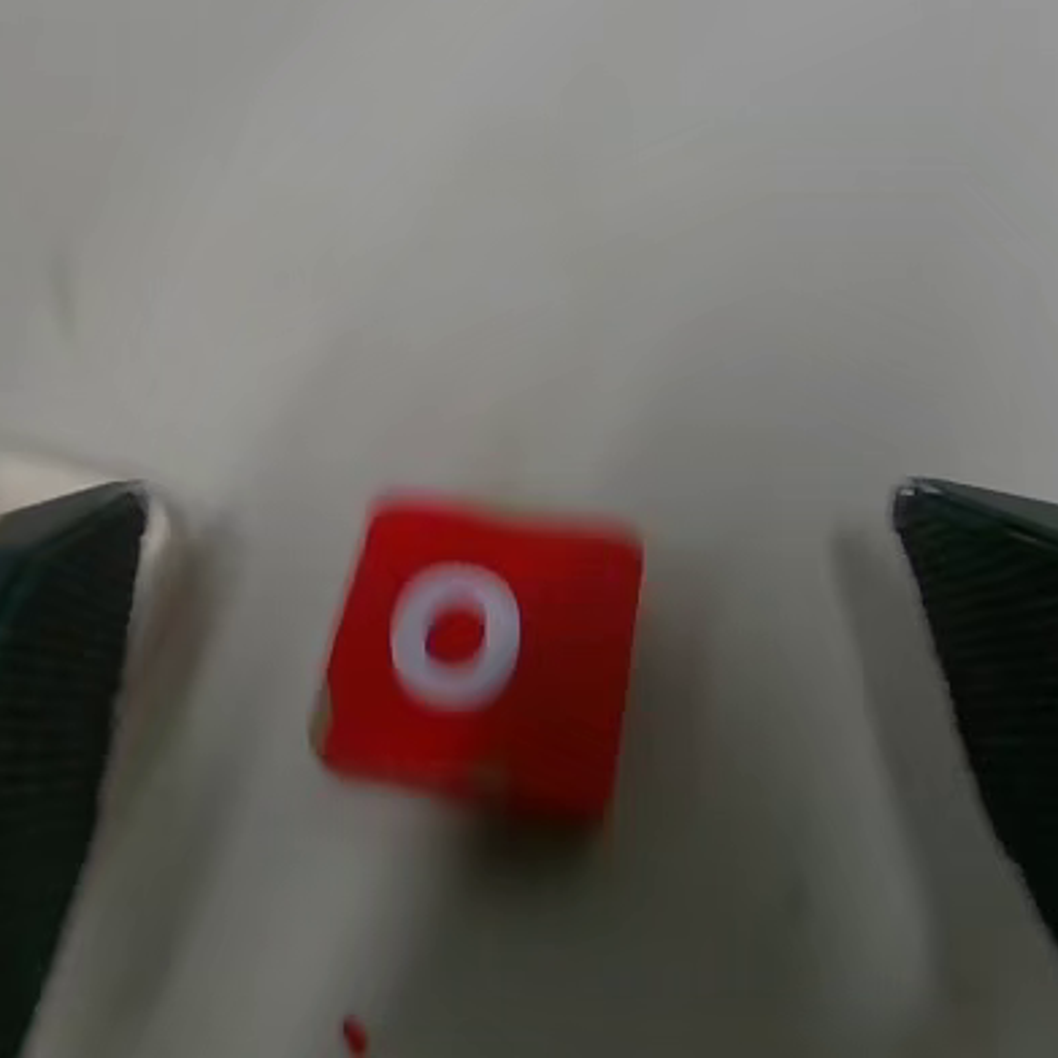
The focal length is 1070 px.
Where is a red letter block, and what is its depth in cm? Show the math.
Position in the image: (488, 626)
Edges: (337, 636), (626, 678)
Size in pixels = sqrt((626 - 337)**2 + (678 - 636)**2) = 292 px
Actual size ~ 3.1 cm
Depth = focal length * actual size / size in pixels = 1070 * 3.1 / 292 = 11.4 cm
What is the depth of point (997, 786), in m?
0.084
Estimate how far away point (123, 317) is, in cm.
15.4
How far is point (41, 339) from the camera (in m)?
0.152
